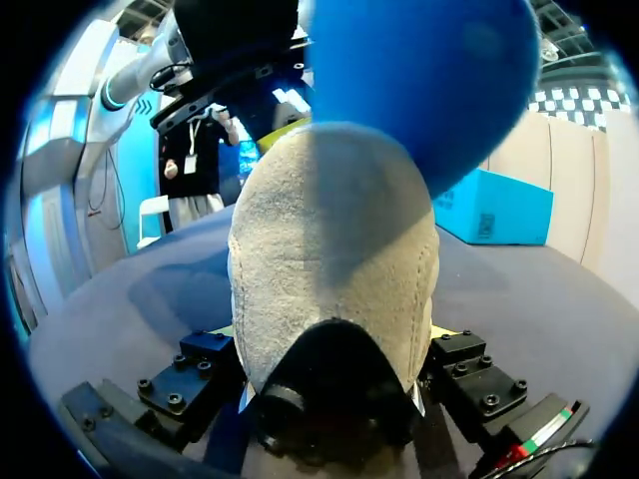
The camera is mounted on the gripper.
please estimate depth for the beige fleecy shoe seen at [334, 259]
Reply in plain English.
Approximately 59 mm.

Who is nearer to the camera, the point at [315, 250] or the point at [465, 282]? Reply in plain English.
The point at [315, 250] is the nearer one.

What is the distance between the beige fleecy shoe seen at [334, 259] and the point at [455, 250], measured point to point? Reply in plain English.
It's about 319 mm.

Need depth of the point at [272, 169] from the camera. Reply in plain English.
Estimated at 62 mm.

What's the range from the camera to the point at [203, 180]? Reply in plain English.
The depth is 1105 mm.

